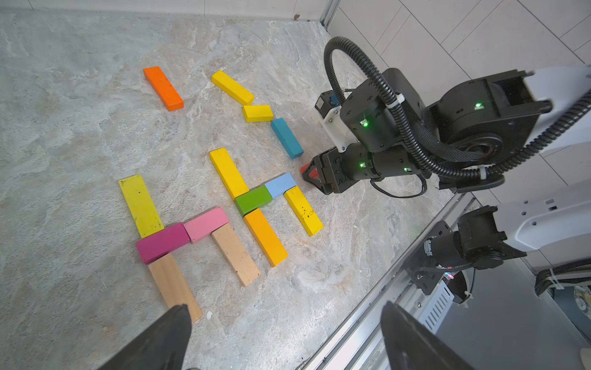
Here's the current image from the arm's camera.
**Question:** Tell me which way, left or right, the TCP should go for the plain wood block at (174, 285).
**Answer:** left

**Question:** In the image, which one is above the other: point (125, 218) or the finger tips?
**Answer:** Point (125, 218) appears above the finger tips in the image.

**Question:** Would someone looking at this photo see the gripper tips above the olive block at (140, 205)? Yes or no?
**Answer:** No.

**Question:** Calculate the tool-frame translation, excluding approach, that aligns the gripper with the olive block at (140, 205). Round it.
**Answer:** You'd move 20cm left and 6cm down.

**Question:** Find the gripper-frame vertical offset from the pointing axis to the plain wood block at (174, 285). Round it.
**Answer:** It's 13cm down.

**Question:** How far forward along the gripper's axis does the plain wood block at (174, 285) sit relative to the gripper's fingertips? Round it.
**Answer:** Estimated 12cm.

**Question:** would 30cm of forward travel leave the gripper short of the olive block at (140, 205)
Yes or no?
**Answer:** No

